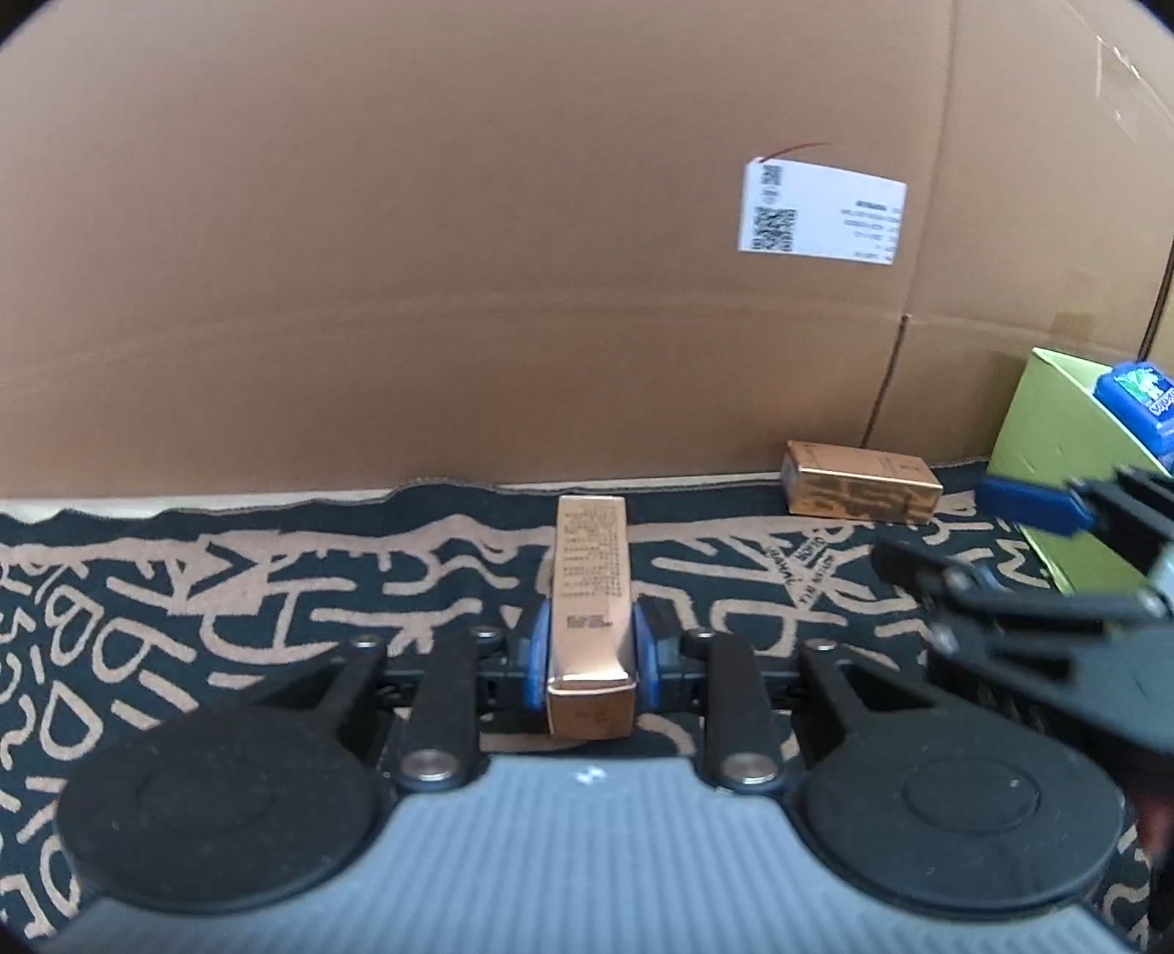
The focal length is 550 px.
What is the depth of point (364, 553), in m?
0.21
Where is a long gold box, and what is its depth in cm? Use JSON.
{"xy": [591, 588], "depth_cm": 13.6}
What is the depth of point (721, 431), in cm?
25.5
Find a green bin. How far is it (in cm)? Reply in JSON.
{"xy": [1050, 456], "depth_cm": 21.5}
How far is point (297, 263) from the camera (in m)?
0.18
